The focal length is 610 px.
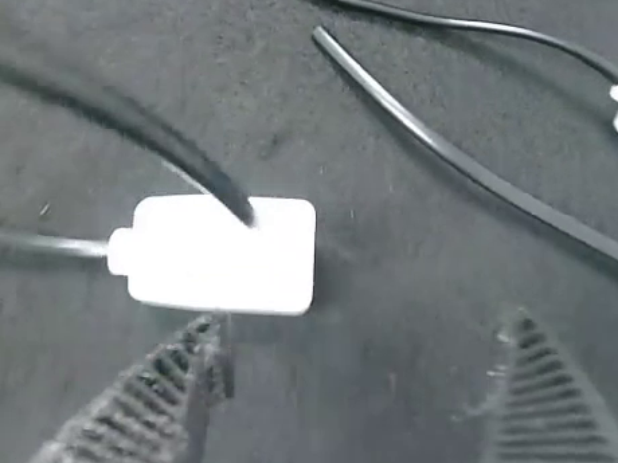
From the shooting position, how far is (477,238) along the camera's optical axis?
0.188 m

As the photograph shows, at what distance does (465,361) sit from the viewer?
0.589 feet

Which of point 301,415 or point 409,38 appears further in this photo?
point 409,38

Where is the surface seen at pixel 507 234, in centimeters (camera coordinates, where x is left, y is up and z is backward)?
(-6.0, -0.1, -18.9)

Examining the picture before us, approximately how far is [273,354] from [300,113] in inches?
2.97

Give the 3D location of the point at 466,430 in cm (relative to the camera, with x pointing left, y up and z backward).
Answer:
(-4.5, -5.7, -17.5)

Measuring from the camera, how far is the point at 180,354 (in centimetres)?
11.2

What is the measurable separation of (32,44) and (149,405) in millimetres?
141

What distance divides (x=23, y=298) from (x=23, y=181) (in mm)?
36

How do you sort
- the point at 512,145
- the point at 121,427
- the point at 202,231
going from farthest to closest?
the point at 512,145
the point at 202,231
the point at 121,427

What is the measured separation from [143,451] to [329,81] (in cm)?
13.8

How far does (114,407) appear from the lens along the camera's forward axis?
96 millimetres

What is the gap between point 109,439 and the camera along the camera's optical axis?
3.53 inches

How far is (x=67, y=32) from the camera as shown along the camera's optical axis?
194 millimetres

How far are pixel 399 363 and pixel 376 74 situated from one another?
9.1 centimetres

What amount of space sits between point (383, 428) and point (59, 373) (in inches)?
3.70

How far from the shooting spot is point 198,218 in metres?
0.149

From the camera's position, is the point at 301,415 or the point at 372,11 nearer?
the point at 301,415

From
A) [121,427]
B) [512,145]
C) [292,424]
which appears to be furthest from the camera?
[512,145]

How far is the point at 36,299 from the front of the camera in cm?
17.6

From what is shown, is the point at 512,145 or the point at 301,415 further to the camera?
the point at 512,145

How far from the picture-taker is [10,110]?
18.7 centimetres

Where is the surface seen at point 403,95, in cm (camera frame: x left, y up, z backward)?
(-3.0, 4.3, -19.6)
